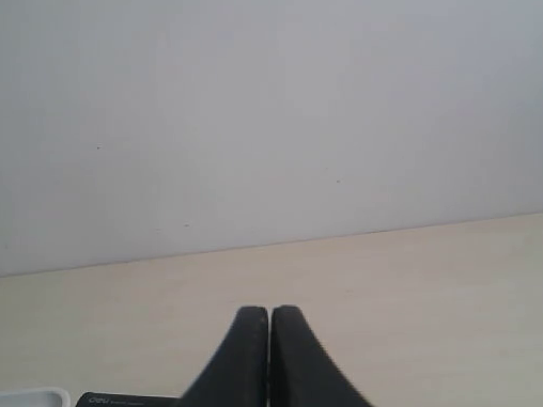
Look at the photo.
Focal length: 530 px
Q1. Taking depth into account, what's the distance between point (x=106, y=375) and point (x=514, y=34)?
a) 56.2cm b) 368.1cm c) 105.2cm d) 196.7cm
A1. a) 56.2cm

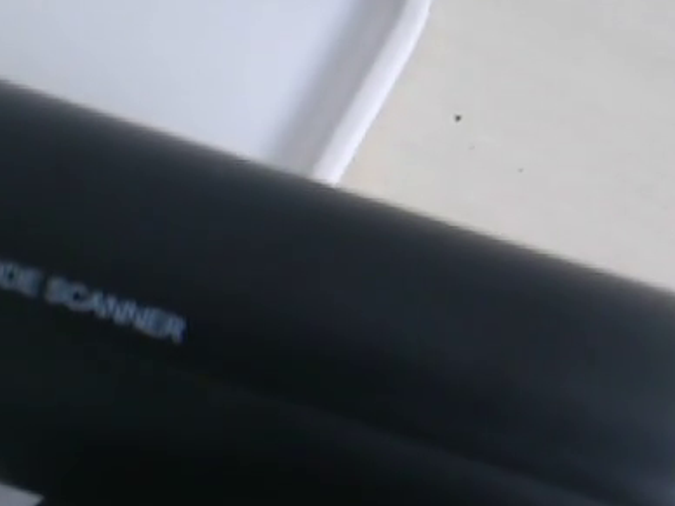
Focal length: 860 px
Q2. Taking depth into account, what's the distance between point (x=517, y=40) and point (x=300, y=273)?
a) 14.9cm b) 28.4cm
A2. a) 14.9cm

